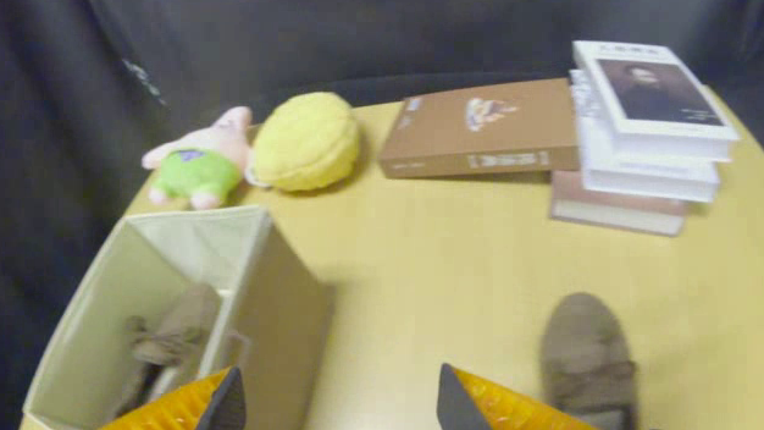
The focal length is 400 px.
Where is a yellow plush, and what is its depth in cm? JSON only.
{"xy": [306, 138], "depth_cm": 53.6}
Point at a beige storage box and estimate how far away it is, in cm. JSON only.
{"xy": [220, 248], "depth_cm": 38.9}
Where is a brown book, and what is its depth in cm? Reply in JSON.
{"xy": [491, 130], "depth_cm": 49.2}
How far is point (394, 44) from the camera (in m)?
0.798
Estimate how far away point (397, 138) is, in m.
0.567
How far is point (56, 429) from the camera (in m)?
0.227
